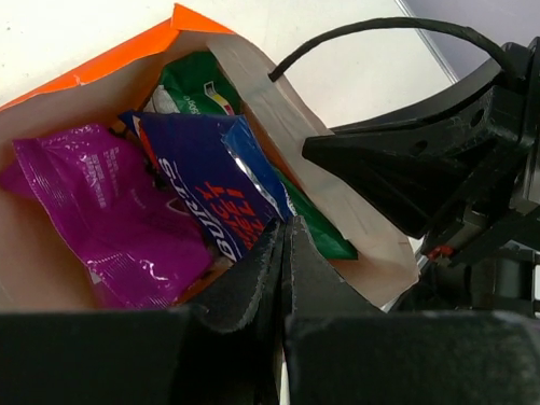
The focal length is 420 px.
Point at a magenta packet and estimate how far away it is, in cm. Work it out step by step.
Pixel: (138, 242)
Edge pixels: (44, 138), (180, 293)
Size in pixels = √((180 - 44)² + (293 - 138)²) = 206 px
Physical size ≈ 11.8 cm
Depth = focal length × physical size / size in pixels = 420 × 11.8 / 206 = 24.1 cm
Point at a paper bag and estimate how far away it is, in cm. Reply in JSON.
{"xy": [18, 265], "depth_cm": 22.5}
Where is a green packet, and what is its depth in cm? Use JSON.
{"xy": [193, 86], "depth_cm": 26.7}
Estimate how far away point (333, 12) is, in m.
0.59
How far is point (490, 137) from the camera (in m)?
0.15
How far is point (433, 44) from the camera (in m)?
0.68
